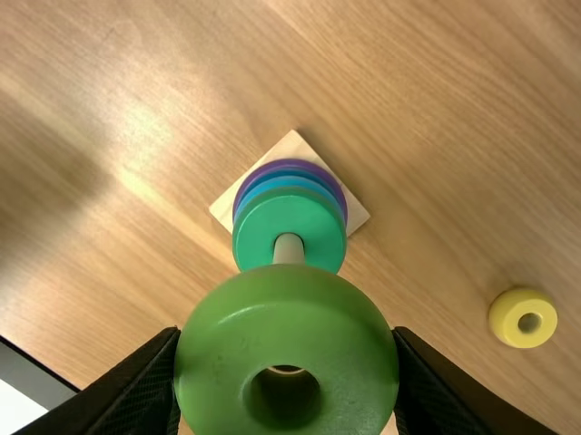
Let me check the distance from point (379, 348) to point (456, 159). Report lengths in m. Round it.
Around 0.23m, point to point.
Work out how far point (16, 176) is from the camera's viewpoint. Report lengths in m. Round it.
Roughly 0.27m.
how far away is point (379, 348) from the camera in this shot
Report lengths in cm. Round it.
Roughly 8cm.
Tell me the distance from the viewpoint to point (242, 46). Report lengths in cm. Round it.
25cm.
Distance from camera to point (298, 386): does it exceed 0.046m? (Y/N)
Y
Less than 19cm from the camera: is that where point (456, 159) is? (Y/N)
N
